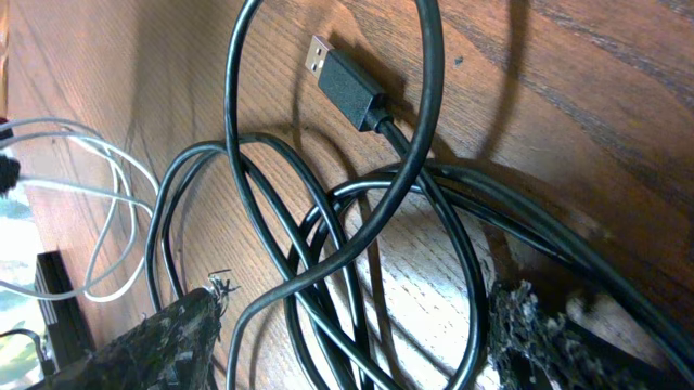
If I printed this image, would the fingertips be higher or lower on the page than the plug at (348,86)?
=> In the image, the fingertips appear lower than the plug at (348,86).
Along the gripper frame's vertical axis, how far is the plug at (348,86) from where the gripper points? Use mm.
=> You'd move 55 millimetres up.
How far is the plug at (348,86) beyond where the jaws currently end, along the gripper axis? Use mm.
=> 47 millimetres in the pointing direction.
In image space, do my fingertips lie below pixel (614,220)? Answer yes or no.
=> Yes.
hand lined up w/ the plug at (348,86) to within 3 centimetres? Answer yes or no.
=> no
